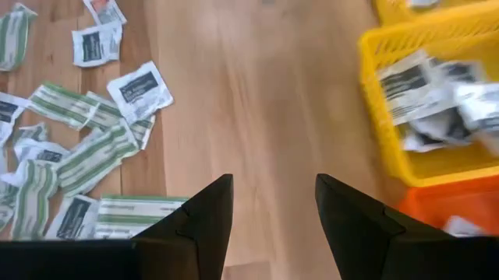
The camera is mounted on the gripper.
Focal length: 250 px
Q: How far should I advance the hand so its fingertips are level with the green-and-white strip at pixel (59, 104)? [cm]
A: 16.4 centimeters
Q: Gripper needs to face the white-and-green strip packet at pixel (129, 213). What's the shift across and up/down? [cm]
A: 12.3 centimeters left and 8.4 centimeters down
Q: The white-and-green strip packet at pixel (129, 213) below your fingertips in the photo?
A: yes
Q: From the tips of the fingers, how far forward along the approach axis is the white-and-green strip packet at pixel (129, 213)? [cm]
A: 9.0 centimeters
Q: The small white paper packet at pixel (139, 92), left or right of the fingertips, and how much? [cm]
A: 12.9 centimeters left
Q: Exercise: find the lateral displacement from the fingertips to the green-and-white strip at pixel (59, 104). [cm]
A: 21.8 centimeters left
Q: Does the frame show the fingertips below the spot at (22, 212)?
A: no
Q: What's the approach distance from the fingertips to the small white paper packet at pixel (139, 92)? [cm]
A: 16.0 centimeters
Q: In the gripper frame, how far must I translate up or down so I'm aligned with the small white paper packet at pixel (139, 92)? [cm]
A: 1.1 centimeters up
